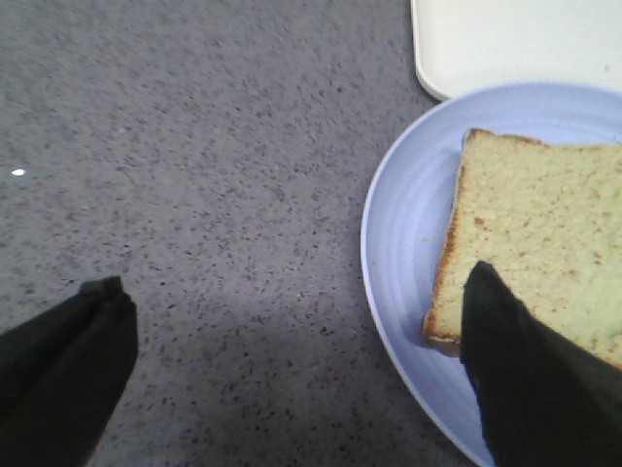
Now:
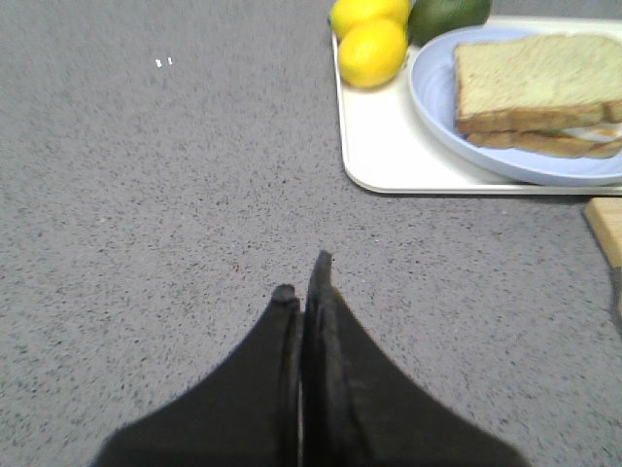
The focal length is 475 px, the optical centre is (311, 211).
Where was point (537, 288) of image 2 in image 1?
out of view
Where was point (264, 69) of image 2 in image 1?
out of view
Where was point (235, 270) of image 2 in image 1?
[280, 202]
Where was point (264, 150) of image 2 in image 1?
[316, 49]
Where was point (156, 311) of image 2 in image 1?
[186, 247]
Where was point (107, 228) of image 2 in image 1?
[127, 140]
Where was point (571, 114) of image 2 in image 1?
out of view
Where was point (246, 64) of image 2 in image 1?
out of view
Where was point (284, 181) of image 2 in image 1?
[340, 90]
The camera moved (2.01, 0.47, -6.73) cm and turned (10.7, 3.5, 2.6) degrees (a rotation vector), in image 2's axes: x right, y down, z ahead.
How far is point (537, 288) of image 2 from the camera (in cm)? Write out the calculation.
In image 1: out of view, so can't triangulate
Estimated depth ≈ 33.3 cm
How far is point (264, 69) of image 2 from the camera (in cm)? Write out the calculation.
In image 1: out of view, so can't triangulate
Estimated depth ≈ 50.0 cm
